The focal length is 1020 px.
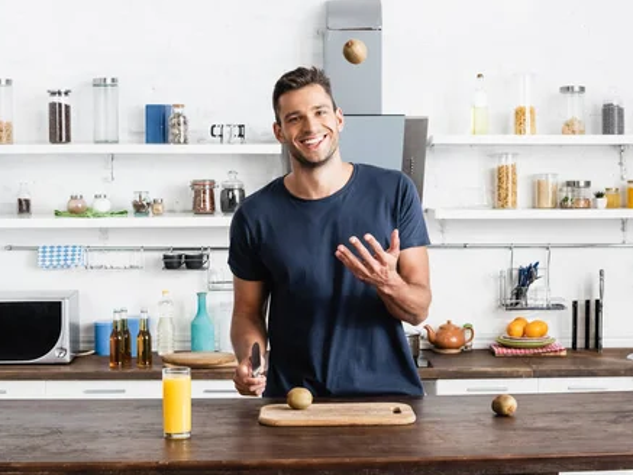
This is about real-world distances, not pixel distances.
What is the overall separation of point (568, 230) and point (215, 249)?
69.1 inches

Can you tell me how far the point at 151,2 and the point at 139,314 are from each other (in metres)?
1.52

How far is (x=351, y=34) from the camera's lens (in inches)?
184

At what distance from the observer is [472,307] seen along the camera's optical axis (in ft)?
16.5

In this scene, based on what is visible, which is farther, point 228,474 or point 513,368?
point 513,368

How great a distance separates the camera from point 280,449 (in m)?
2.27

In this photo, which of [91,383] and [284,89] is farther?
[91,383]

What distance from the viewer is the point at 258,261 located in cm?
297

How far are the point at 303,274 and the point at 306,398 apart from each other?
1.34 ft

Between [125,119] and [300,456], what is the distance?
3.10 metres

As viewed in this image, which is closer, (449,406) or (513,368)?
(449,406)

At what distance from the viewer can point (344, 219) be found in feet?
9.38

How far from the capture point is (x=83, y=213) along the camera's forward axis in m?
4.80

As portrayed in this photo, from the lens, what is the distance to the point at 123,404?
2.80 metres

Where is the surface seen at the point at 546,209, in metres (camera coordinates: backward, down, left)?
(-4.84, -0.14, -1.10)

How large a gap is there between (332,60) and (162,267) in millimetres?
1325

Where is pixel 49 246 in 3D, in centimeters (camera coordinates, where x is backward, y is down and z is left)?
(-495, 5, 128)

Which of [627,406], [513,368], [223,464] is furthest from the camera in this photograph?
[513,368]

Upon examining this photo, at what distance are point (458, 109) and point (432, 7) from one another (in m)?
0.51

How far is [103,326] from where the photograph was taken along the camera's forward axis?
4835 millimetres

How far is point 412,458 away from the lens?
7.17 ft

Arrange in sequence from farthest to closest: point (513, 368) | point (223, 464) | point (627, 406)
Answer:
point (513, 368) → point (627, 406) → point (223, 464)

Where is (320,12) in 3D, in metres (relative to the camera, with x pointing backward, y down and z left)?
(-4.94, -1.09, -0.02)
